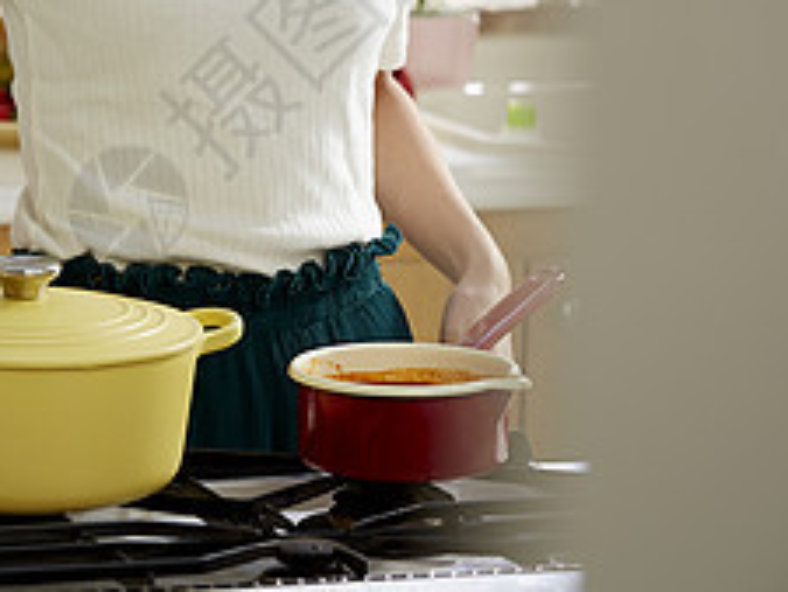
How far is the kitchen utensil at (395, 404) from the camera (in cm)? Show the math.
Opposite edges: (289, 379), (528, 380)
Real size ≈ 15.5 cm
Apparent size = sqrt((528 - 289)^2 + (380 - 379)^2) = 239 px
Focal length ≈ 4120 px
Distance = focal length * real size / apparent size = 4120 * 15.5 / 239 = 267.2 cm
